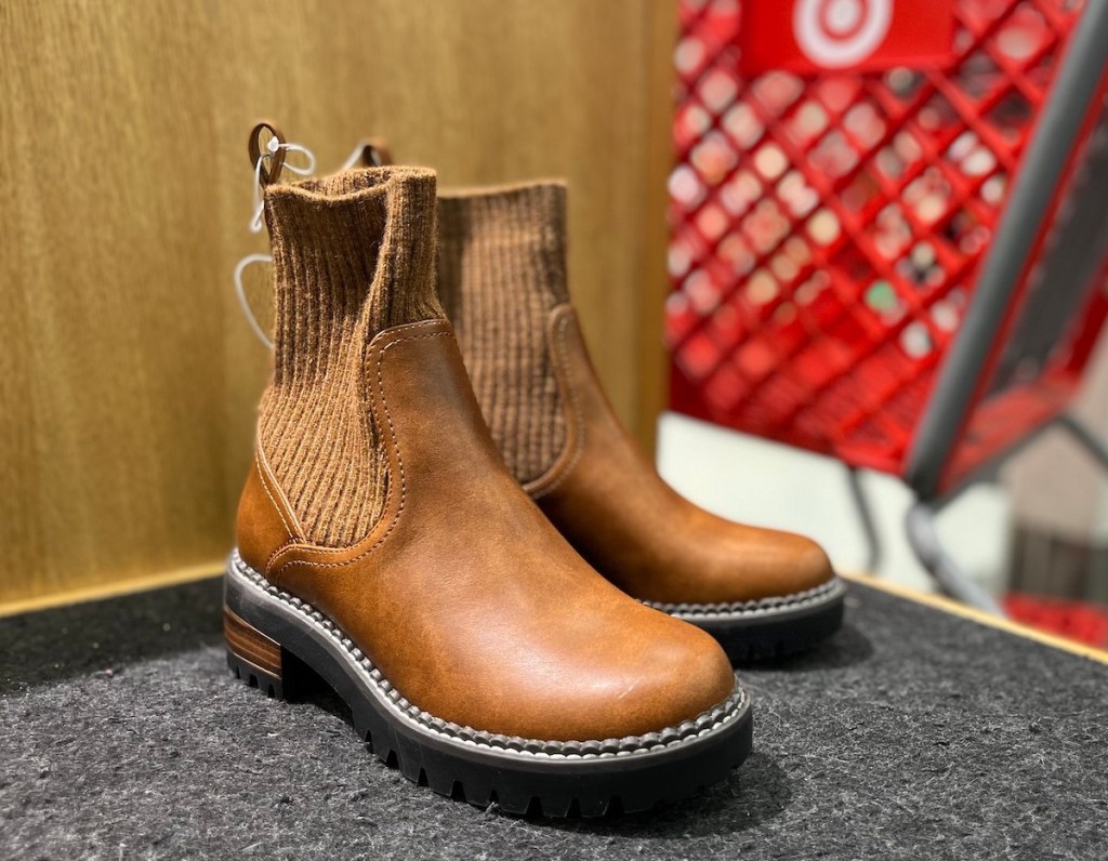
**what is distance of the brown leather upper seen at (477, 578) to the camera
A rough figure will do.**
About 23 inches from the camera.

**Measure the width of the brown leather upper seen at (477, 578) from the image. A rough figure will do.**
The brown leather upper seen at (477, 578): about 3 inches.

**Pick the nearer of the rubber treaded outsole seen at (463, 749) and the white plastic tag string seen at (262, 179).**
That's the rubber treaded outsole.

